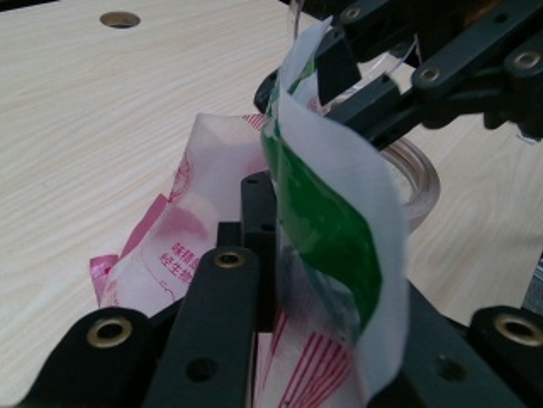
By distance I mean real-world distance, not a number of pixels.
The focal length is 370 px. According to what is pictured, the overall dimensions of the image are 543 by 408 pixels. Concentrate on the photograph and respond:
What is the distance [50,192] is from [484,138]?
1.431 feet

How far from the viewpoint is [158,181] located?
11.51 inches

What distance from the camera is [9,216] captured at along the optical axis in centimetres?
24.5

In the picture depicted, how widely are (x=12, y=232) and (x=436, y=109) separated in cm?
26.2

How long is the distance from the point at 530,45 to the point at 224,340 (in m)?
0.155

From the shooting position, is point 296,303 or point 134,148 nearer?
point 296,303

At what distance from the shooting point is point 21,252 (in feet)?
0.754

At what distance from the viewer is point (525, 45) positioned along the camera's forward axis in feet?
0.465

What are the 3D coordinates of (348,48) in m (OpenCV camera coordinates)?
(0.034, -0.068, 0.163)

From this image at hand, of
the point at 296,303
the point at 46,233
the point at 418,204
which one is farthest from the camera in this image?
the point at 46,233

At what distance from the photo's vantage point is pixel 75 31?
1.372 feet

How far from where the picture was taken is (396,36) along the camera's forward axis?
17.3cm

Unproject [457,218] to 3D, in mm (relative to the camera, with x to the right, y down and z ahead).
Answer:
(161, 13, 329)

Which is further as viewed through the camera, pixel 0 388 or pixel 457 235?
pixel 457 235

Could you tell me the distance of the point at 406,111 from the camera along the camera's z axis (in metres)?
0.148

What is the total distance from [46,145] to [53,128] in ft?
0.073

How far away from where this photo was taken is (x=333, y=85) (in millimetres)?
167

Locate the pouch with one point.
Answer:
(314,221)
